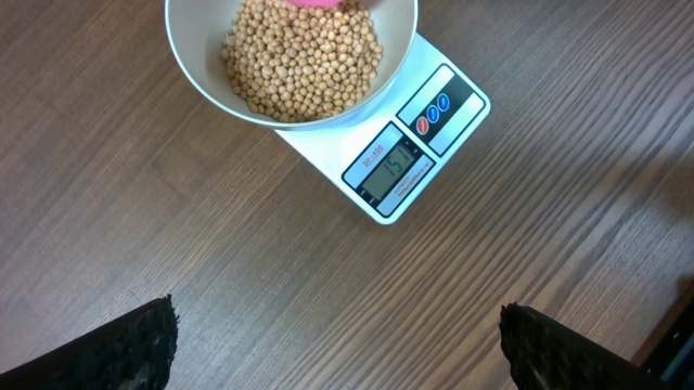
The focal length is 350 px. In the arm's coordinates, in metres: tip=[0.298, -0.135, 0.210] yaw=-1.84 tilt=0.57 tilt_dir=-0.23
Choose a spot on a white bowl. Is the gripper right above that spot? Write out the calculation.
White bowl: pixel (198, 17)
Spot straight below the gripper: (352, 261)
Offset right in the image ≈ -0.113 m
Offset up in the image ≈ 0.179 m
Image right, in the arm's axes = (cos(yaw), sin(yaw)) = (cos(-1.84), sin(-1.84)) = (-0.266, -0.964)
Image up, in the arm's axes = (-sin(yaw), cos(yaw)) = (0.964, -0.266)
Move = offset right * image right + offset up * image up = -0.113 * (-0.266, -0.964) + 0.179 * (0.964, -0.266) = (0.203, 0.061) m
Goal = tip + move = (0.298, -0.135) + (0.203, 0.061) = (0.501, -0.074) m
Distance to move = sqrt(0.203^2 + 0.061^2) = 0.212 m
Lined up (within 0.02 m)? 0.212 >= 0.02, so no
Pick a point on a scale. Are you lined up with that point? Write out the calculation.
Scale: pixel (382, 153)
Spot straight below the gripper: (352, 261)
Offset right in the image ≈ 0.025 m
Offset up in the image ≈ 0.094 m
Image right, in the arm's axes = (cos(yaw), sin(yaw)) = (cos(-1.84), sin(-1.84)) = (-0.266, -0.964)
Image up, in the arm's axes = (-sin(yaw), cos(yaw)) = (0.964, -0.266)
Move = offset right * image right + offset up * image up = 0.025 * (-0.266, -0.964) + 0.094 * (0.964, -0.266) = (0.084, -0.049) m
Goal = tip + move = (0.298, -0.135) + (0.084, -0.049) = (0.382, -0.184) m
Distance to move = sqrt(0.084^2 + (-0.049)^2) = 0.097 m
Lined up (within 0.02 m)? 0.097 >= 0.02, so no
